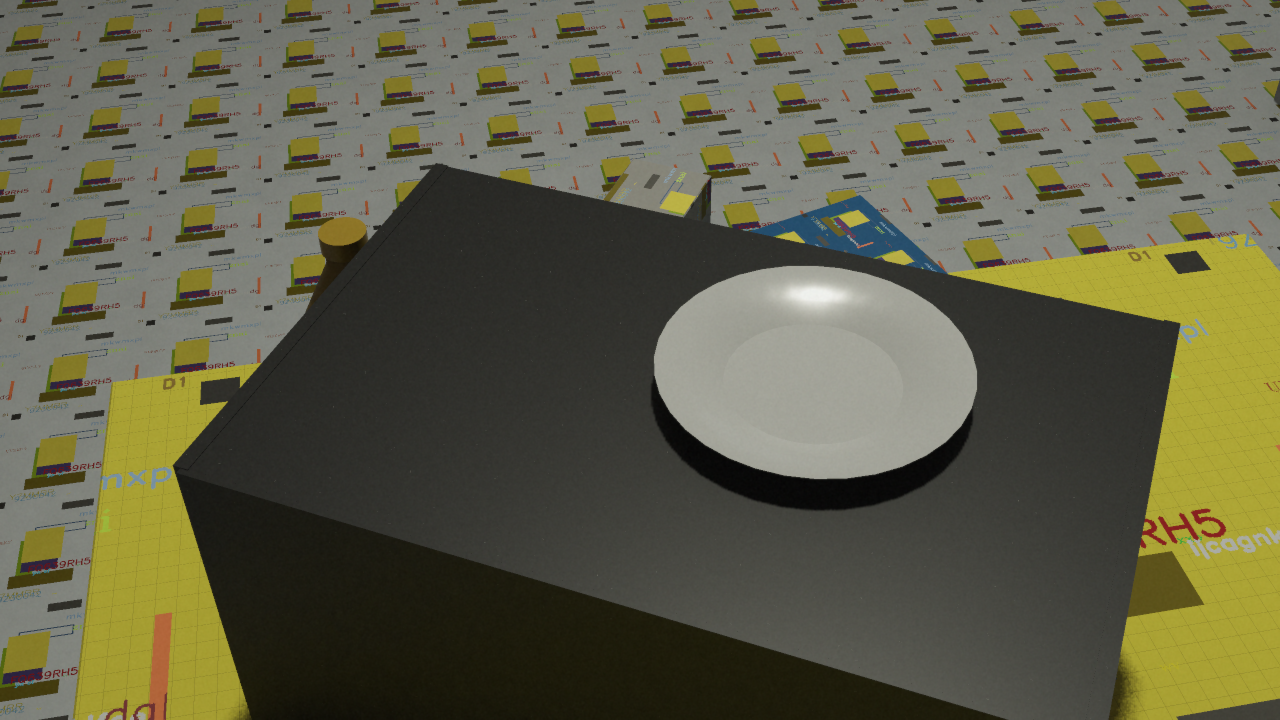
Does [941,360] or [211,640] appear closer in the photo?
[941,360]

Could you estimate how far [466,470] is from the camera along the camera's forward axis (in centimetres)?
74.1

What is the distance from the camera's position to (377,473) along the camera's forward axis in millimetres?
740

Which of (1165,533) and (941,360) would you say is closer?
(941,360)

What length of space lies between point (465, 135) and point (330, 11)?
575 mm

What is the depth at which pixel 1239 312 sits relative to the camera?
3.945ft

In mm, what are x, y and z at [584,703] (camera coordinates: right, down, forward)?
(-27, 170, 737)

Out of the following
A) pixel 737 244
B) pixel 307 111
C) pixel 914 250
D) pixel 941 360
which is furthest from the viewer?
pixel 307 111

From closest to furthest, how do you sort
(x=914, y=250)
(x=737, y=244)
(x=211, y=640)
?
(x=737, y=244), (x=211, y=640), (x=914, y=250)

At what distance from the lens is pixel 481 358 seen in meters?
0.80

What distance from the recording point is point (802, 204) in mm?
2546

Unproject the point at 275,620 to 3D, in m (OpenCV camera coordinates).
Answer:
(-0.195, 0.139, 0.797)

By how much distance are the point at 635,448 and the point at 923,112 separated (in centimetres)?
213.8

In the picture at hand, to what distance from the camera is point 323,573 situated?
750mm

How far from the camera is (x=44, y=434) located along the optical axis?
2144mm

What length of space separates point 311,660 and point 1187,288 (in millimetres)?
786

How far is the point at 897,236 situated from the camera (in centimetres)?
112.7

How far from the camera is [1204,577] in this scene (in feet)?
3.27

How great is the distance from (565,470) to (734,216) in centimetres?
181.8

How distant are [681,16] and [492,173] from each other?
2.160ft

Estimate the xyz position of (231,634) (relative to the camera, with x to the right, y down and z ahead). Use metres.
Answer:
(-0.226, 0.152, 0.824)

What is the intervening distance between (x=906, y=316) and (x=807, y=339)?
0.180 feet

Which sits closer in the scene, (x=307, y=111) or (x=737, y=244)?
(x=737, y=244)
